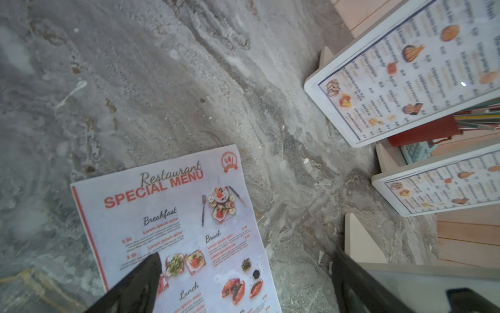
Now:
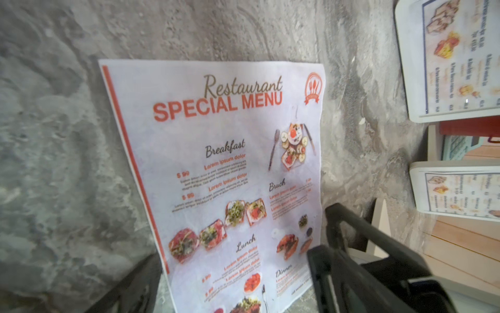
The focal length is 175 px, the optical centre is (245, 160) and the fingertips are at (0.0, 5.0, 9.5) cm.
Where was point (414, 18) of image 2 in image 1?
[317, 91]
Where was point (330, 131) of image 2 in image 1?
[280, 175]
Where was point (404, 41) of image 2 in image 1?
[319, 103]
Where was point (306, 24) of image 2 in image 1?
[243, 121]
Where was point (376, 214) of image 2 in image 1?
[347, 229]
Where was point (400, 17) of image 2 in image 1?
[309, 92]
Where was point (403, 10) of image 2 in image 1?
[309, 89]
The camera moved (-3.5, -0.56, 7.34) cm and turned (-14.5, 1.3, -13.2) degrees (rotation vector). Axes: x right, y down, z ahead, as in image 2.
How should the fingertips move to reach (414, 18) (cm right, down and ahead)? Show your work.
Same point in image 1: (317, 91)
Lens distortion: small
Corrected for the turn = (317, 91) rotated by (14.5, -1.3, 13.2) degrees = (343, 56)
Parallax in x = 343 − 414 = -71 px
Pixels from centre = 343 − 245 = 98 px
Depth = (focal length × move right − pixels from centre × move ahead) / parallax = (175 × (-3.5) − 98 × 7.34) / (-71) = (-612.5 − 719.32) / (-71) = -1331.82 / (-71) = 18.8 cm
Right of the camera ≈ 18.2 cm
Down from the camera ≈ -14.3 cm
Offset = (right, down, depth) − fingertips = (18.2, -14.3, 18.8) − (0.0, 5.0, 9.5) = (18.2, -19.3, 9.3) cm
Between the fingers? no
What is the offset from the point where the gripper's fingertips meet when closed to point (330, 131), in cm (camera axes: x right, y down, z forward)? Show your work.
Same point in image 1: (280, 175)
Lens distortion: small
Corrected for the turn = (280, 175) rotated by (14.5, -1.3, 13.2) degrees = (277, 138)
Parallax in x = 277 − 330 = -53 px
Pixels from centre = 277 − 245 = 32 px
Depth = (focal length × move right − pixels from centre × move ahead) / parallax = (175 × (-3.5) − 32 × 7.34) / (-53) = (-612.5 − 234.88) / (-53) = -847.38 / (-53) = 16.0 cm
Right of the camera ≈ 7.8 cm
Down from the camera ≈ -2.5 cm
Offset = (right, down, depth) − fingertips = (7.8, -2.5, 16.0) − (0.0, 5.0, 9.5) = (7.8, -7.5, 6.5) cm
Between the fingers? no
